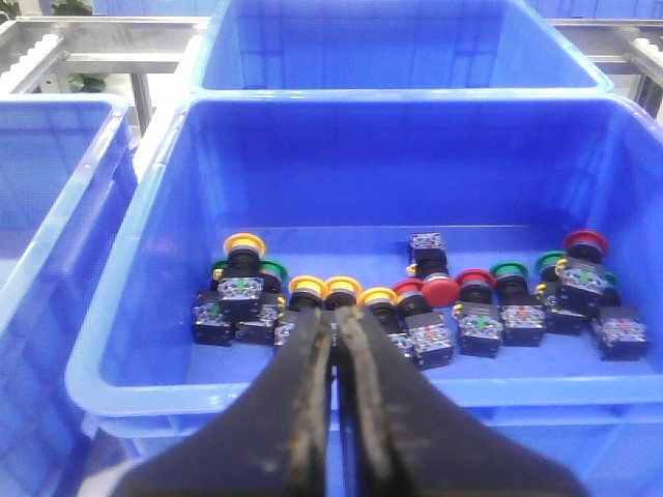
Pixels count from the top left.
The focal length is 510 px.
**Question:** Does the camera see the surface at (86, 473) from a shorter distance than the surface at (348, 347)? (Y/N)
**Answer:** N

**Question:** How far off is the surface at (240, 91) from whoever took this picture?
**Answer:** About 48.9 cm

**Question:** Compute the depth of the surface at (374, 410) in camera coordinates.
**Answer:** About 7.9 cm

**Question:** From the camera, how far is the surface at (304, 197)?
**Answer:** About 54.8 cm

